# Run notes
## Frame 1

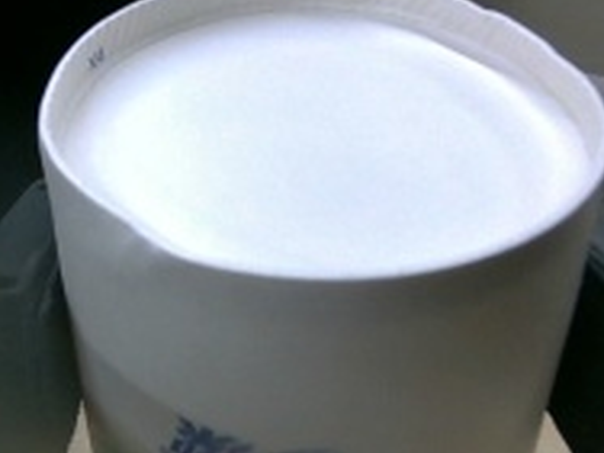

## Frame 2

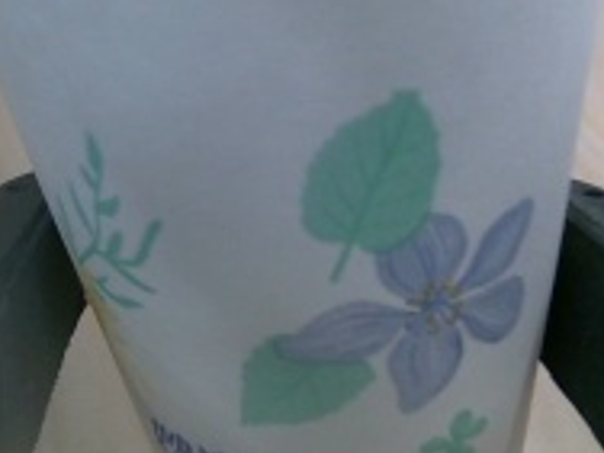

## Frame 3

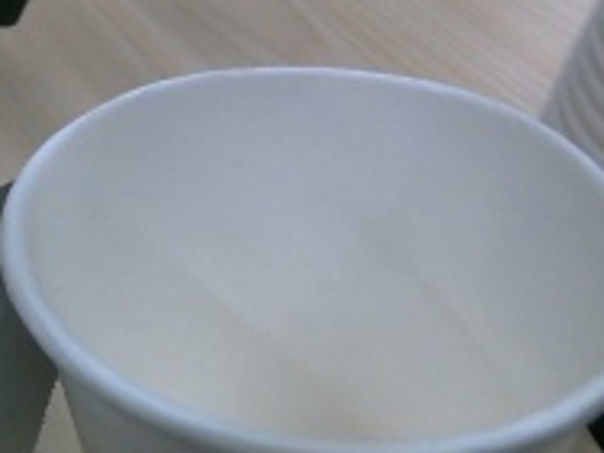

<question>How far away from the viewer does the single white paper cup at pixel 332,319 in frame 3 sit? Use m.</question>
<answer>approximately 0.099 meters</answer>
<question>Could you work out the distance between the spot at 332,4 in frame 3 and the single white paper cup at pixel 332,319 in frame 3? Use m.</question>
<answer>approximately 0.232 meters</answer>
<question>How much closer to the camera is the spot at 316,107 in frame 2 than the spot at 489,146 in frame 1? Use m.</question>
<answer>0.021 meters</answer>
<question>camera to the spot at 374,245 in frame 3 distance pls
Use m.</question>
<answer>approximately 0.096 meters</answer>
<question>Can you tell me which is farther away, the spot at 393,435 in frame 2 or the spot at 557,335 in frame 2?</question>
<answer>the spot at 557,335 in frame 2</answer>
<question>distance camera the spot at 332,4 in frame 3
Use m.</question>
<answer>approximately 0.303 meters</answer>
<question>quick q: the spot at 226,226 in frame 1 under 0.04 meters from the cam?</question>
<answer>nope</answer>
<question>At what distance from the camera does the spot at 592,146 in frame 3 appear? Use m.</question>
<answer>approximately 0.152 meters</answer>
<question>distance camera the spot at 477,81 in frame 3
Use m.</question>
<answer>approximately 0.277 meters</answer>
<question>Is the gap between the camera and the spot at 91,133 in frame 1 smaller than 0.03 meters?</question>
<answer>nope</answer>
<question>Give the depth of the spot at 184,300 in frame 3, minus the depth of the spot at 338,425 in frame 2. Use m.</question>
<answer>0.023 meters</answer>
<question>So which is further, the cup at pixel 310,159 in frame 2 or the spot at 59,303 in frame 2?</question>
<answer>the spot at 59,303 in frame 2</answer>
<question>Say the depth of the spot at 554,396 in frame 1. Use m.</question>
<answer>approximately 0.092 meters</answer>
